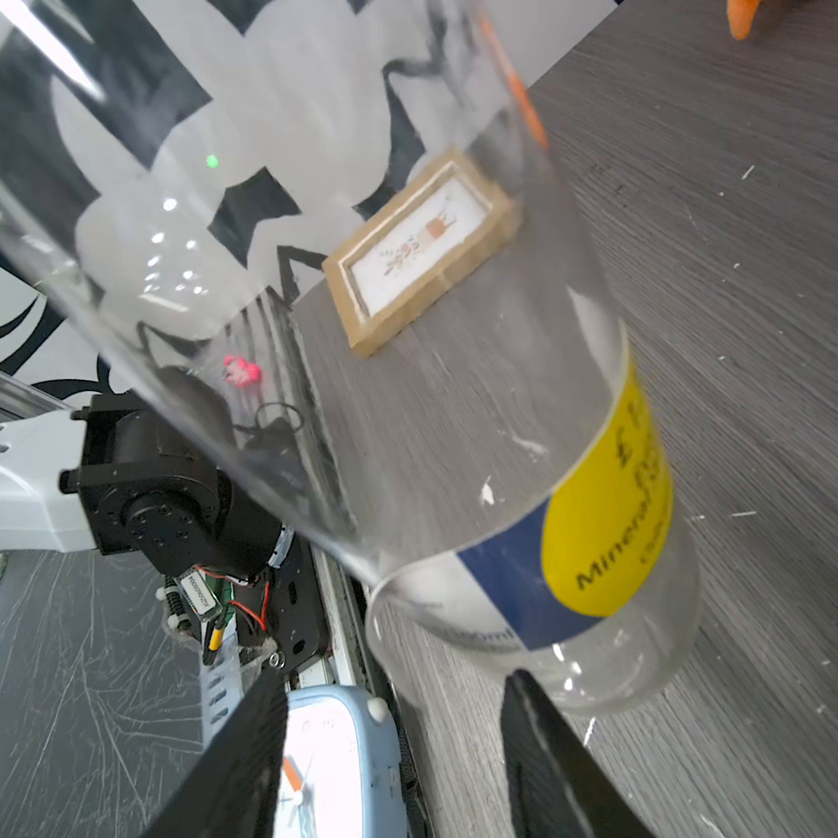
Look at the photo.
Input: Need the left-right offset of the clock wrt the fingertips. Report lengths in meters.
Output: 0.031 meters left
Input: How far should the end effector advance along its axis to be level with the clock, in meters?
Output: 0.064 meters
